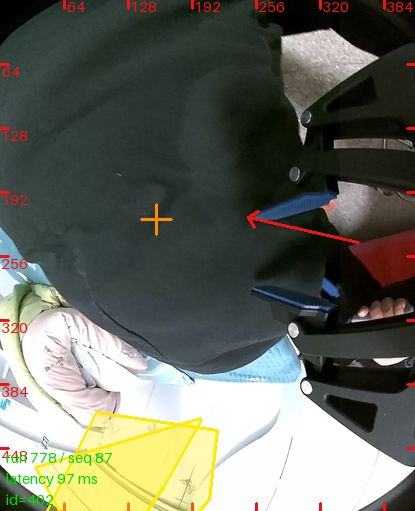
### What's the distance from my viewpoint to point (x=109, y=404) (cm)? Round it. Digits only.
59

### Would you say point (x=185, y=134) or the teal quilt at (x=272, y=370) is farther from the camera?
teal quilt at (x=272, y=370)

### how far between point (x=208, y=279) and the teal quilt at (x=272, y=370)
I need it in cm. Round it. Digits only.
69

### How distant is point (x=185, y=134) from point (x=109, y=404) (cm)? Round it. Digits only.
97

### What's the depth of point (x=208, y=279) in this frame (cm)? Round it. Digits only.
14

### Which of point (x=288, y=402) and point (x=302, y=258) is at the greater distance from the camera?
point (x=288, y=402)

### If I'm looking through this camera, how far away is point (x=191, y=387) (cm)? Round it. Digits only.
87

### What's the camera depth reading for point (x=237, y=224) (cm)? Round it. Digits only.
12

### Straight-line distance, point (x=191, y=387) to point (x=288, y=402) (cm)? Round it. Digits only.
52

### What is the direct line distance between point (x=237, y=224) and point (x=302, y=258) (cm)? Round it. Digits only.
6

